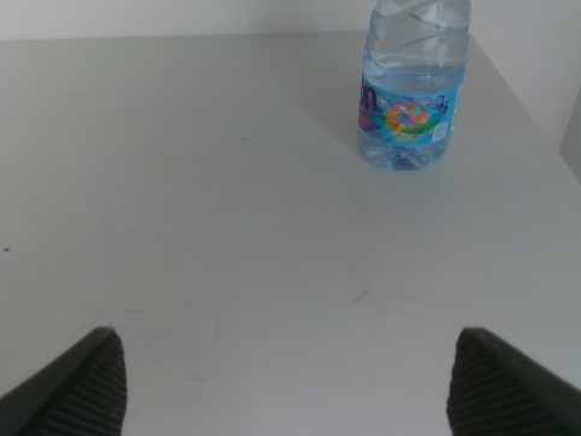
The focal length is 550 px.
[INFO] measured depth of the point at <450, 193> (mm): 382
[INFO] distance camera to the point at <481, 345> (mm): 107
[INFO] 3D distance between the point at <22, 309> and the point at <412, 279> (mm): 220
